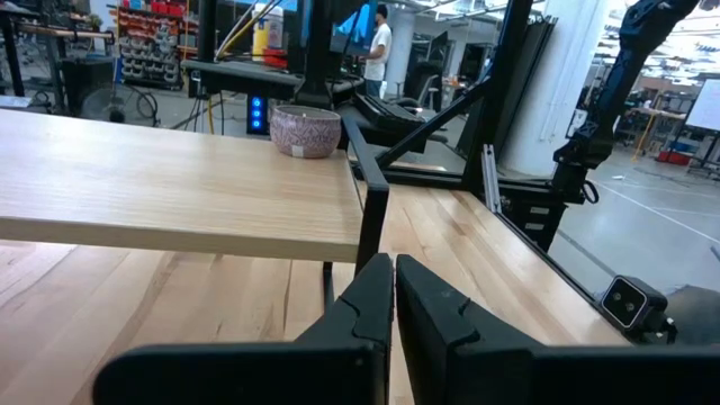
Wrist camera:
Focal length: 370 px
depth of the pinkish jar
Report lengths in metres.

0.303 meters

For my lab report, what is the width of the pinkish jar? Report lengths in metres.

0.060 meters

